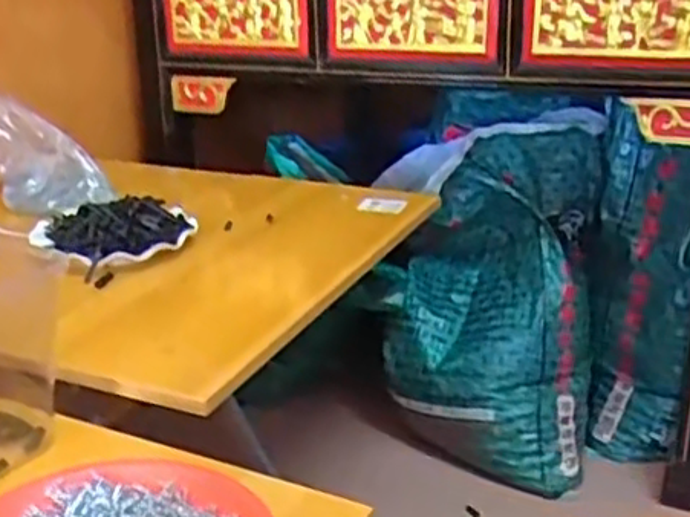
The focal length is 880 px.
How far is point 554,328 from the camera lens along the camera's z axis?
1439 millimetres

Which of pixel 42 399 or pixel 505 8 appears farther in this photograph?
pixel 505 8

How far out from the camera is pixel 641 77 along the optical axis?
3.830 ft

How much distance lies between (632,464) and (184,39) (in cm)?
99.4

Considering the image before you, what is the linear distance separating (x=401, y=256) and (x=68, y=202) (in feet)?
2.026

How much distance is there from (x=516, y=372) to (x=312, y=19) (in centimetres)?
62.9

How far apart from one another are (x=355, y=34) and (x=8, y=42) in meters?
0.580

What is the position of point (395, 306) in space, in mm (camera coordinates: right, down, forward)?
(83, 79, 1455)

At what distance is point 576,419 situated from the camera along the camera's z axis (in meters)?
1.449

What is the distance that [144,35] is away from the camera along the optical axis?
1420 mm

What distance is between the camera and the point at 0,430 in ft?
2.125

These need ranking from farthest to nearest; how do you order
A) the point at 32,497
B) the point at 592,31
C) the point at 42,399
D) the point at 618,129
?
the point at 618,129 > the point at 592,31 > the point at 42,399 > the point at 32,497

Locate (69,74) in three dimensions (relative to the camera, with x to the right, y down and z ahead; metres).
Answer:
(-0.457, -0.306, 1.446)

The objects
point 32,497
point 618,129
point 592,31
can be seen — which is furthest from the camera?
point 618,129

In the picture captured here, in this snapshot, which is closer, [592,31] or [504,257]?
[592,31]

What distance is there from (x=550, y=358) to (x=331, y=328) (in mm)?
364

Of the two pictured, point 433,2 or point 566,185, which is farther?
point 566,185

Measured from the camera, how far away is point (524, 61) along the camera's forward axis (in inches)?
48.29

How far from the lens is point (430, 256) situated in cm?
152.8

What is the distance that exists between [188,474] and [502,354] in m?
0.919

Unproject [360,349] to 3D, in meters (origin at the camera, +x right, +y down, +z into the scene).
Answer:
(0.025, 0.152, 1.479)

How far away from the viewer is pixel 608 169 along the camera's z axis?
4.740 ft

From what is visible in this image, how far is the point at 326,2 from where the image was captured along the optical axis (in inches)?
50.23
